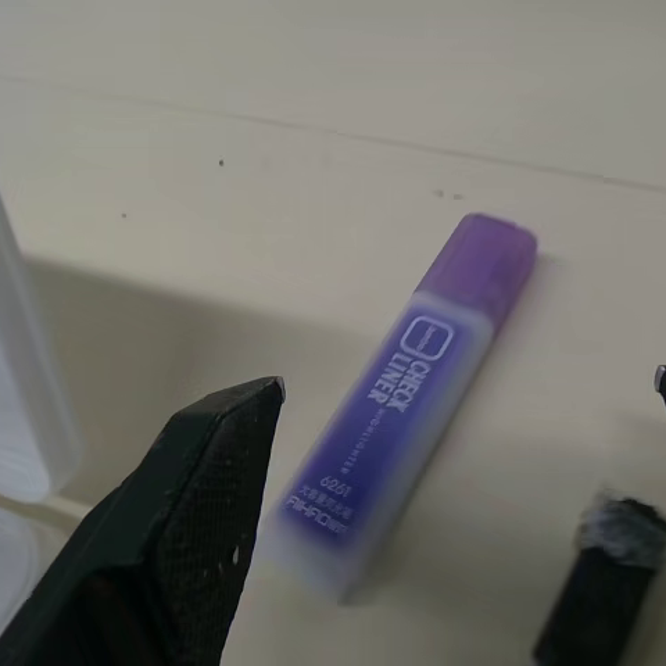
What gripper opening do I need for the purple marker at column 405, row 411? Around 26 mm across.
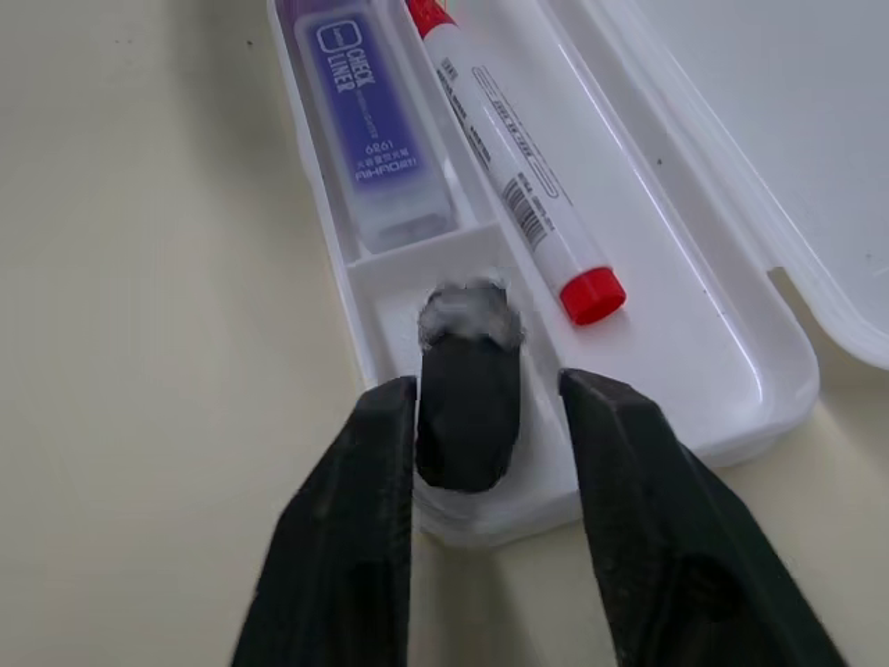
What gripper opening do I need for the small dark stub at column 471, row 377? Around 19 mm across.
